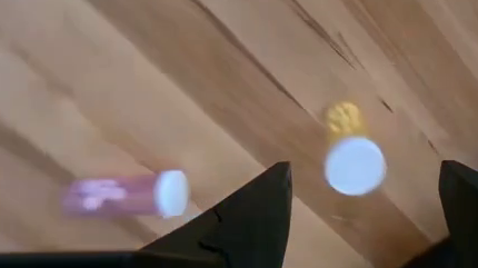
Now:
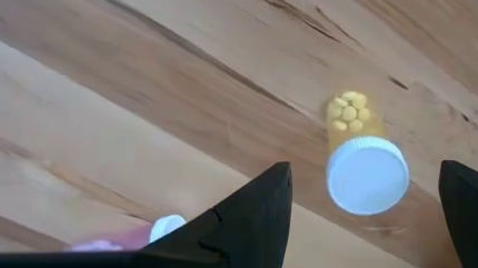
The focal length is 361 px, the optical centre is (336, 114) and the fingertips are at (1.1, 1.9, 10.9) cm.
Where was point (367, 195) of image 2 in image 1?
[352, 179]
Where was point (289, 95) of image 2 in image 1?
[300, 95]
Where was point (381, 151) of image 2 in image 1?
[372, 151]
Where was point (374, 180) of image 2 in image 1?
[359, 169]
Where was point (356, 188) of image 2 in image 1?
[346, 172]
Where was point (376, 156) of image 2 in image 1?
[365, 152]
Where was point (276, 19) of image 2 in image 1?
[306, 34]
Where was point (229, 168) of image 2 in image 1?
[235, 142]
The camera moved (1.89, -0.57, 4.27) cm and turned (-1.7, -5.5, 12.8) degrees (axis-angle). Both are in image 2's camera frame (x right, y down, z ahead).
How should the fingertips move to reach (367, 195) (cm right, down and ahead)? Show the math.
In image 1: (352, 179)
Lens distortion: small
With the camera's turn undone = (352, 179) rotated by (1.7, 5.5, -12.8) degrees = (399, 160)
Shift in y = 160 - 195 = -35 px
Pixels from centre = 160 - 114 = 46 px
Depth = (focal length * move down - pixels from centre * move ahead) / shift = (361 * (-0.57) - 46 * 4.27) / (-35) = (-205.77 - 196.42) / (-35) = -402.19 / (-35) = 11.5 cm
Right of the camera = (x - centre x) * depth / focal length = (367 - 336) * 11.5 / 361 = 1.0 cm
Down from the camera = (y - centre y) * depth / focal length = (195 - 114) * 11.5 / 361 = 2.6 cm
From the fingertips = (right, down, depth) - fingertips = (1.0, 2.6, 11.5) - (1.1, 1.9, 10.9) = (-0.1, 0.7, 0.6) cm
Between the fingers? yes
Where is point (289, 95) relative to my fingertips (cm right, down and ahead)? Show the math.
In image 1: (300, 95)
Lens distortion: small
With the camera's turn undone = (300, 95) rotated by (1.7, 5.5, -12.8) degrees = (330, 89)
Shift in x = 330 - 289 = 41 px
Pixels from centre = 330 - 336 = -6 px
Depth = (focal length * move right - pixels from centre * move ahead) / shift = (361 * 1.89 - (-6) * 4.27) / 41 = (682.29 - (-25.62)) / 41 = 707.91 / 41 = 17.3 cm
Right of the camera = (x - centre x) * depth / focal length = (289 - 336) * 17.3 / 361 = -2.3 cm
Down from the camera = (y - centre y) * depth / focal length = (95 - 114) * 17.3 / 361 = -0.9 cm
From the fingertips = (right, down, depth) - fingertips = (-2.3, -0.9, 17.3) - (1.1, 1.9, 10.9) = (-3.4, -2.8, 6.4) cm
Between the fingers? no
